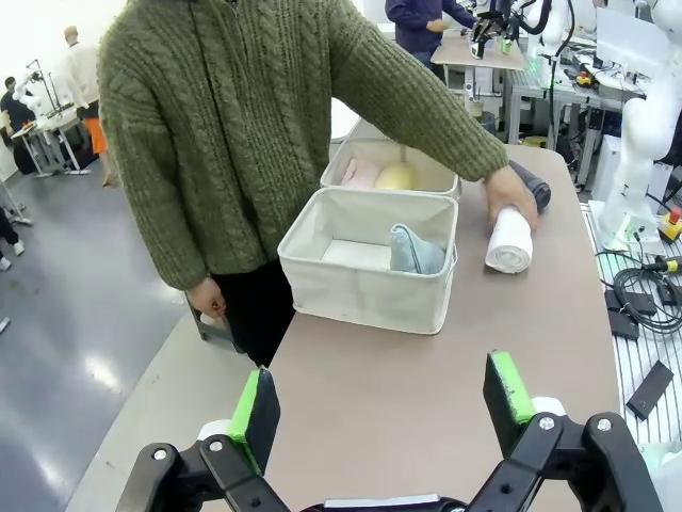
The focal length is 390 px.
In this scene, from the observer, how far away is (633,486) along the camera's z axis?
0.200 feet

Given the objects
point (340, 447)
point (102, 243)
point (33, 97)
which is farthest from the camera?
point (33, 97)

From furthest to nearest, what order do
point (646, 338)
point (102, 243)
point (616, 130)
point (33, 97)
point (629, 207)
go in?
point (33, 97)
point (102, 243)
point (616, 130)
point (629, 207)
point (646, 338)

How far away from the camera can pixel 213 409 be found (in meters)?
1.517

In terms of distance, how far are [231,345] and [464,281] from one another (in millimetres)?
1344

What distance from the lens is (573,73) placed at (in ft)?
6.506

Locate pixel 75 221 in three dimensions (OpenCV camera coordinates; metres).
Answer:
(-2.401, -0.360, 2.927)

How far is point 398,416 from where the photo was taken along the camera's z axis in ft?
1.775

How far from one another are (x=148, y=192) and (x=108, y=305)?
6.252 ft

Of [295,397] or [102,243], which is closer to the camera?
[295,397]

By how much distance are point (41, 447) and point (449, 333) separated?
2.024 meters

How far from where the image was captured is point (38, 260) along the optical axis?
8.417ft

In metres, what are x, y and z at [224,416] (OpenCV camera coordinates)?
(-0.485, 0.653, 1.490)

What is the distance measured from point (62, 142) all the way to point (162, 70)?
4.486 metres

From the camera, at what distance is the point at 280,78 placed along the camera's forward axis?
0.603 meters

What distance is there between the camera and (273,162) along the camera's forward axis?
0.679 metres

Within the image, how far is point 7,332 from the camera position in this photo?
198.7 centimetres

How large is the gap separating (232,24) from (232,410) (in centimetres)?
144.2

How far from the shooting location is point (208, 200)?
67.0cm

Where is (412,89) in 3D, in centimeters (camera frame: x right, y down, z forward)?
(13.4, -31.4, 65.1)

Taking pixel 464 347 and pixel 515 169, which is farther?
pixel 515 169

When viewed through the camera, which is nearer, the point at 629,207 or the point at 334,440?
the point at 334,440

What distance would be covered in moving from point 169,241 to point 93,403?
4.971ft
